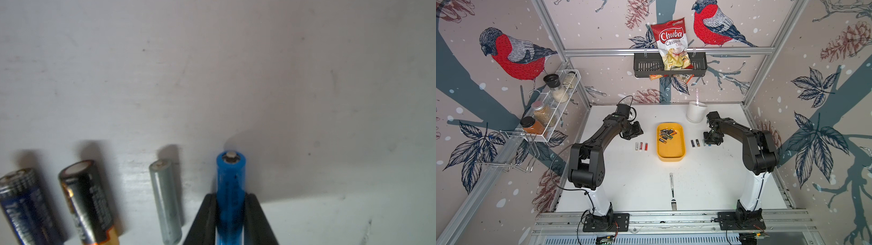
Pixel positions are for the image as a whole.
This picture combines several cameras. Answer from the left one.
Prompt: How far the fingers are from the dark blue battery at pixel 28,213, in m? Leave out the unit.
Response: 0.096

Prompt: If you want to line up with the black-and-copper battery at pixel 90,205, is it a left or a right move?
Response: left

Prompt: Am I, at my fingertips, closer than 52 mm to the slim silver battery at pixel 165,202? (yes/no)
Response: yes

